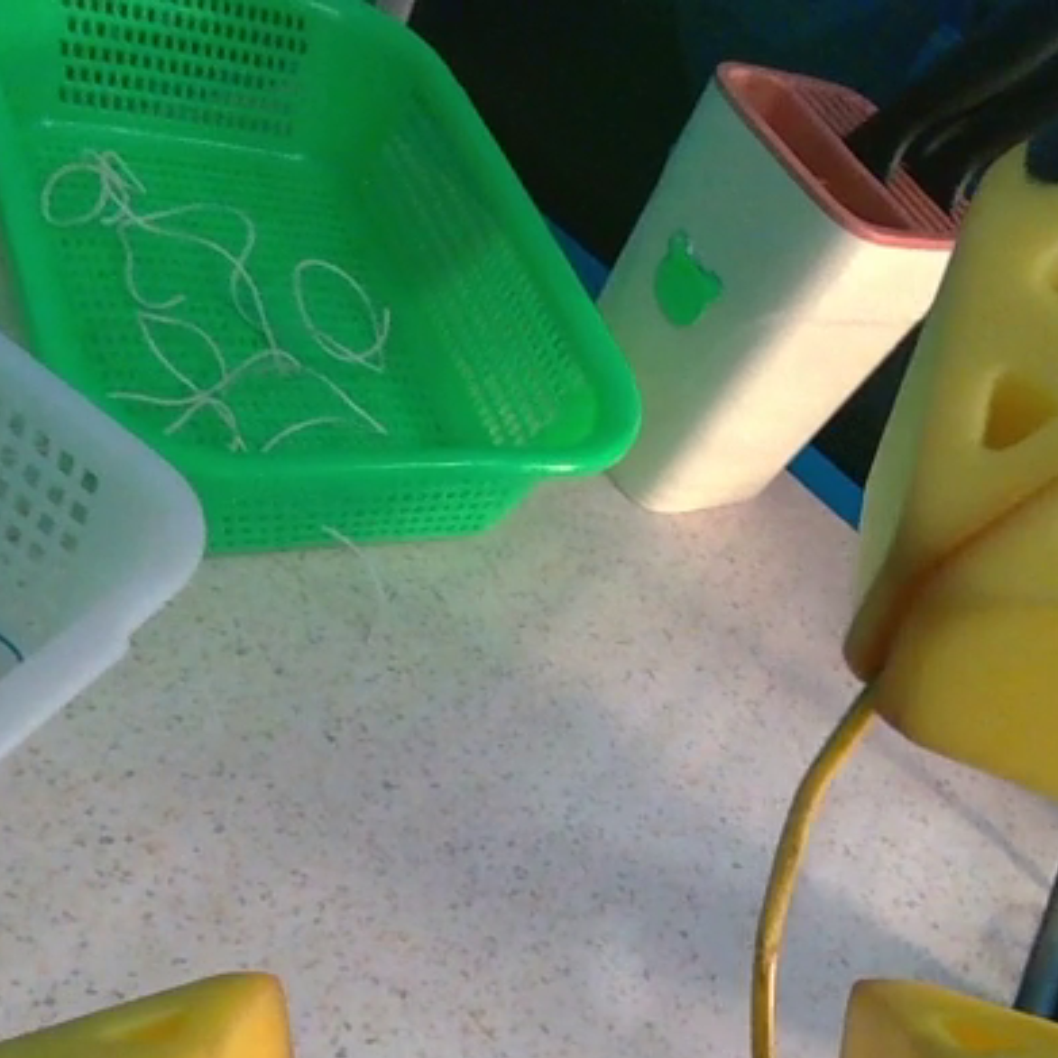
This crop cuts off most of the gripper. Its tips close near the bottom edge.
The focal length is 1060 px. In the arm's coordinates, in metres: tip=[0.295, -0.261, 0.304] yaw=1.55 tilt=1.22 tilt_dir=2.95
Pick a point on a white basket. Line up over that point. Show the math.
White basket: at (90, 515)
Spot straight below the gripper: below the image
Error right in the image ≈ -0.084 m
Error up in the image ≈ 0.227 m
Image right, in the arm's axes = (cos(yaw), sin(yaw)) = (cos(1.55), sin(1.55)) = (0.021, 1.000)
Image up, in the arm's axes = (-sin(yaw), cos(yaw)) = (-1.000, 0.021)
Move = error right × image right + error up × image up = -0.084 × (0.021, 1.000) + 0.227 × (-1.000, 0.021) = (-0.229, -0.079) m
Target = tip + move = (0.295, -0.261) + (-0.229, -0.079) = (0.066, -0.340) m
Distance to move = √((-0.229)² + (-0.079)²) = 0.242 m
Lined up to begin with (within 0.02 m)? 0.242 ≥ 0.02, so no
